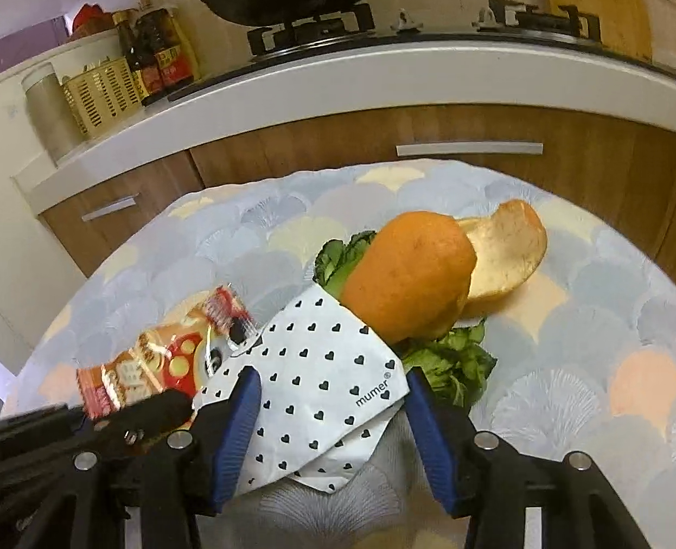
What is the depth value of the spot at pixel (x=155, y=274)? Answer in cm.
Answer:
24.7 cm
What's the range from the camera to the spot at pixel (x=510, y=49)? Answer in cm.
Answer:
20.7 cm
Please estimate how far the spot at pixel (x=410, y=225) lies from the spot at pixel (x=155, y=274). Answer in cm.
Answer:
22.2 cm
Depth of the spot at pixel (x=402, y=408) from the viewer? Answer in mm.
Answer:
139 mm
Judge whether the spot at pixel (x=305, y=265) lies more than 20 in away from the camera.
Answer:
No
